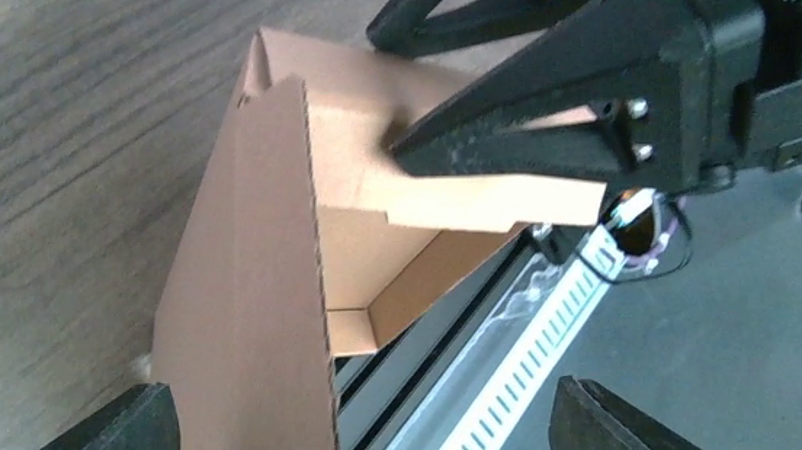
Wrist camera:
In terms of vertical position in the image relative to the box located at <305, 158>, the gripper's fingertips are further down.
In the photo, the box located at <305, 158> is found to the left of the gripper.
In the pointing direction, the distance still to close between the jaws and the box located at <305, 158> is 0.05 meters.
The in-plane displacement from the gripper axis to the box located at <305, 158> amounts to 0.01 meters left and 0.03 meters up.
